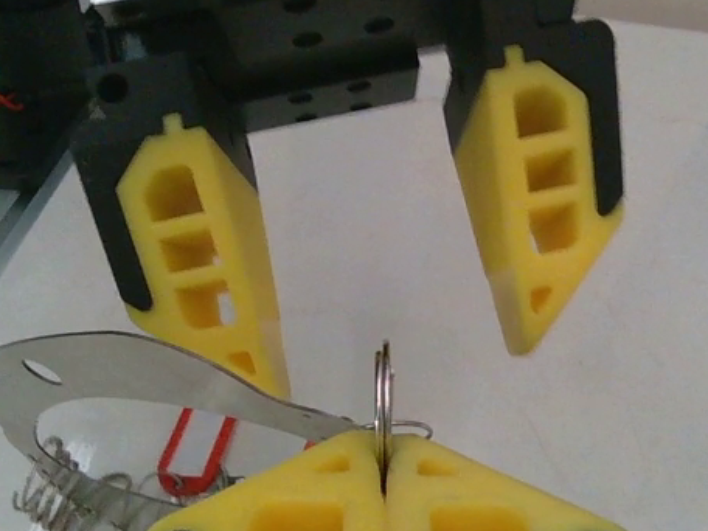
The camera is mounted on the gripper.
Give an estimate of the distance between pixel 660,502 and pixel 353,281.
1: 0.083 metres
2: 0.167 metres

2

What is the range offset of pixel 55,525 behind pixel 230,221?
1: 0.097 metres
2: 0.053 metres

1

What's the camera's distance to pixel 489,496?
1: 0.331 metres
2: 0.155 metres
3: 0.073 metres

3

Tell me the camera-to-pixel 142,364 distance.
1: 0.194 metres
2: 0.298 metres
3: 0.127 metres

3

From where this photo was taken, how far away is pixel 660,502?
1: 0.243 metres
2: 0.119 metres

1

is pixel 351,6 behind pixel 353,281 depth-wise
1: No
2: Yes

1

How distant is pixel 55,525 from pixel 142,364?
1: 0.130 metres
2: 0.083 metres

1

